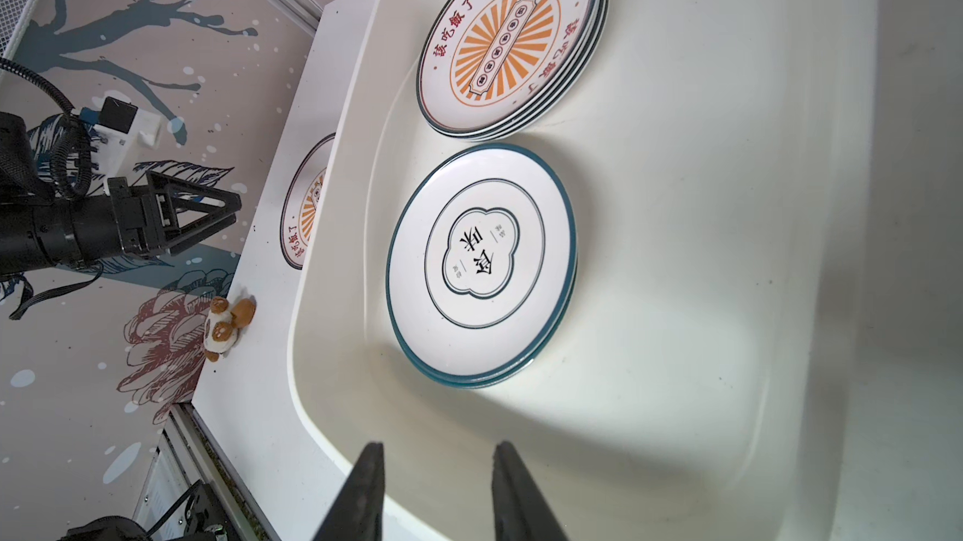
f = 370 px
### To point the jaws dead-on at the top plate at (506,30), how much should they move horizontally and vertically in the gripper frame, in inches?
Right: 3 inches, up: 4 inches.

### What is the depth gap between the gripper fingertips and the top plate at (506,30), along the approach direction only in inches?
13 inches.

